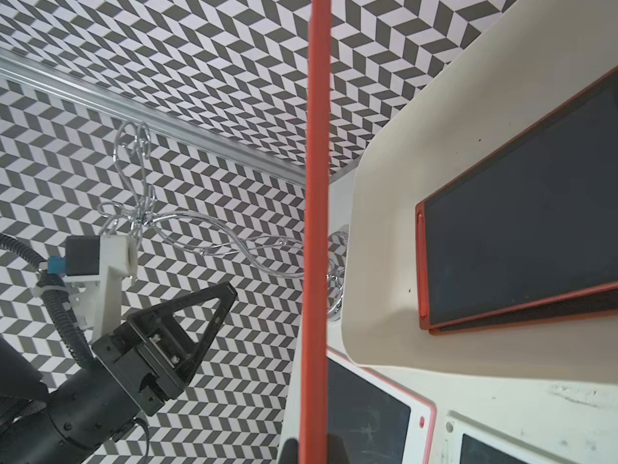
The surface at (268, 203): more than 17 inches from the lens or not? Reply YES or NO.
YES
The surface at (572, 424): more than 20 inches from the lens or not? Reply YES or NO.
NO
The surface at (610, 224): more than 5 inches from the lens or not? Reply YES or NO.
YES
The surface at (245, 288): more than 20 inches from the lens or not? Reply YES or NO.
YES
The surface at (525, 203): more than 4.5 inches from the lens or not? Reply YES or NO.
YES
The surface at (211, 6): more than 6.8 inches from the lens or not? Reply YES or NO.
YES
